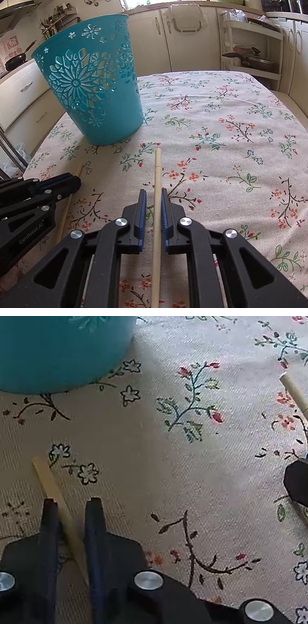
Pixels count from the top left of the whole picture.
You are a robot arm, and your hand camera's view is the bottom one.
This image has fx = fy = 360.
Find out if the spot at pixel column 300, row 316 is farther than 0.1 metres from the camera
yes
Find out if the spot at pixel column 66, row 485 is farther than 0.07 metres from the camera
yes
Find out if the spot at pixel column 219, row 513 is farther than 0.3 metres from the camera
no
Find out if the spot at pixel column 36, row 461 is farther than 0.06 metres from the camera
yes
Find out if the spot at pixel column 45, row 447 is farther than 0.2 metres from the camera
no
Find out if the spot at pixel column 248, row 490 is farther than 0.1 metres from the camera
yes
